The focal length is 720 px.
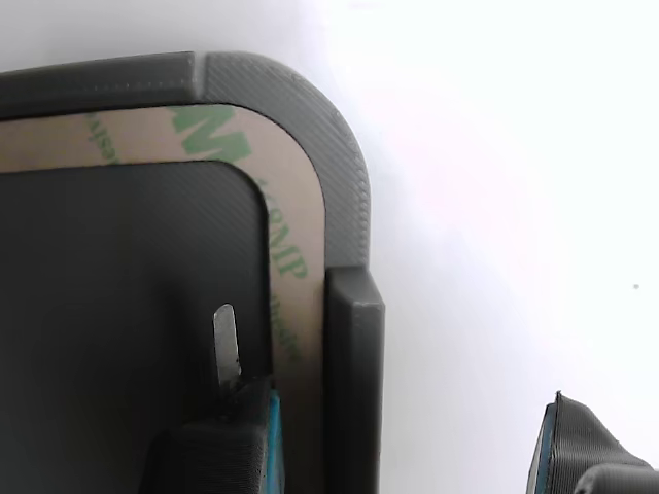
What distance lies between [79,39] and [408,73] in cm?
9.4

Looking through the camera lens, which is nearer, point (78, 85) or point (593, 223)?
point (78, 85)

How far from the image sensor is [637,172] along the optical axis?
205 mm

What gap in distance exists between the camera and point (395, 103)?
0.192 meters

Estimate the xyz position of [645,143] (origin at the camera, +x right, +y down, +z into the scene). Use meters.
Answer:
(0.096, -0.038, 0.203)

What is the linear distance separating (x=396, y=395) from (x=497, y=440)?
4.1 centimetres

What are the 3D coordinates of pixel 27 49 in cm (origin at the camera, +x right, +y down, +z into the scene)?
(-9.1, -6.2, 17.6)

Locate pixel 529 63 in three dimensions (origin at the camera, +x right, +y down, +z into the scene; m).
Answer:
(0.055, -0.058, 0.192)

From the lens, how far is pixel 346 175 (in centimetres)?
14.5

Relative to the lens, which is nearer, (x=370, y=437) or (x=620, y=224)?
(x=370, y=437)

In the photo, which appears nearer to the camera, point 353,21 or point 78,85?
point 78,85

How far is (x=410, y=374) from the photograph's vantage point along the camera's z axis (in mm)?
217

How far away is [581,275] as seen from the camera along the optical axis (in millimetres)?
213

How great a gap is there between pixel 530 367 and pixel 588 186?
0.061m

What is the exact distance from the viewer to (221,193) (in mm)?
143

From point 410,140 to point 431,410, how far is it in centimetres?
8.5

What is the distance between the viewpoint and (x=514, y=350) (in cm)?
21.8

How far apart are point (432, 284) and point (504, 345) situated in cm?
3.2

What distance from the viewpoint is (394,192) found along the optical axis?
20.0cm

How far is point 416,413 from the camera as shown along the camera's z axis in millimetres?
221

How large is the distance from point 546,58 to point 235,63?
0.101 meters
